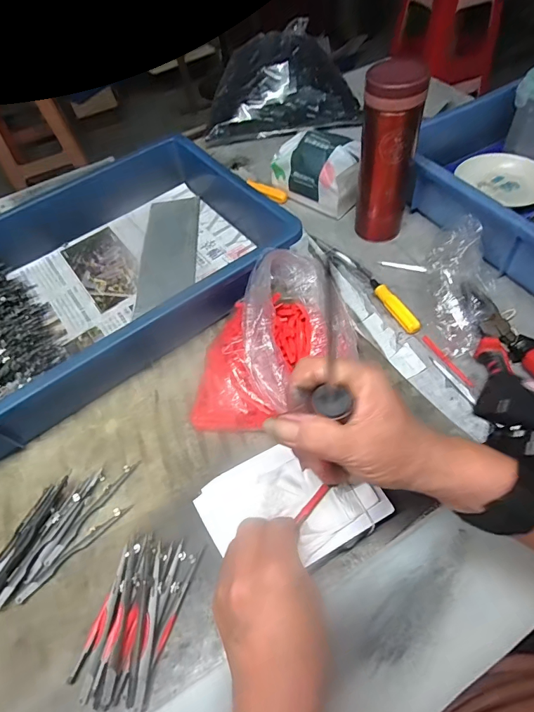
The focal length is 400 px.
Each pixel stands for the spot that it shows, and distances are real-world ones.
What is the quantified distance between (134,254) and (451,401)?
1.419 ft

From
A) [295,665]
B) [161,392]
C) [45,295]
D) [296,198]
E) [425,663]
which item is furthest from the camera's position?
[296,198]

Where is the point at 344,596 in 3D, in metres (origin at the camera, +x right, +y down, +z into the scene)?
(0.057, 0.178, 0.296)

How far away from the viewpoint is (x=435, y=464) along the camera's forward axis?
23.0 cm

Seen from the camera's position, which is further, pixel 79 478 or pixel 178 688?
pixel 79 478

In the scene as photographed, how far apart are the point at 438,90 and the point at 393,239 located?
0.40 m

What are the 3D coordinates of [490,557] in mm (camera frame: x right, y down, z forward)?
(167, 150, 298)

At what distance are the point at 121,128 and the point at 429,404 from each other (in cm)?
230.9

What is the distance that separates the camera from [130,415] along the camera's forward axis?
41.4 cm

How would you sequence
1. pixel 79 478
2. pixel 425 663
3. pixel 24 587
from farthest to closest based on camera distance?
1. pixel 79 478
2. pixel 24 587
3. pixel 425 663

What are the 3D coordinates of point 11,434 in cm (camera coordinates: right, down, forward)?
(-24.7, 7.6, 38.6)

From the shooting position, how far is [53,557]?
338 millimetres

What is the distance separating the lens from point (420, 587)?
294 millimetres

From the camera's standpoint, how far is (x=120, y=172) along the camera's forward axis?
56.1cm

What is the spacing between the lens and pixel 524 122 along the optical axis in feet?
1.76

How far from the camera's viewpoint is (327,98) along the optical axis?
660mm

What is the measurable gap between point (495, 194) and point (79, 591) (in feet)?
2.18

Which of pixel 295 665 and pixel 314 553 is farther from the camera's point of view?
pixel 314 553

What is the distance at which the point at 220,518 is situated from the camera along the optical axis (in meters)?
0.32

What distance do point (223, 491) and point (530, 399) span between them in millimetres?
232

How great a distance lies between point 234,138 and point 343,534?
0.64m

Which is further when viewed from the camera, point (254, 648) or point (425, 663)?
point (425, 663)

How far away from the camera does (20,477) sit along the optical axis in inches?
15.25
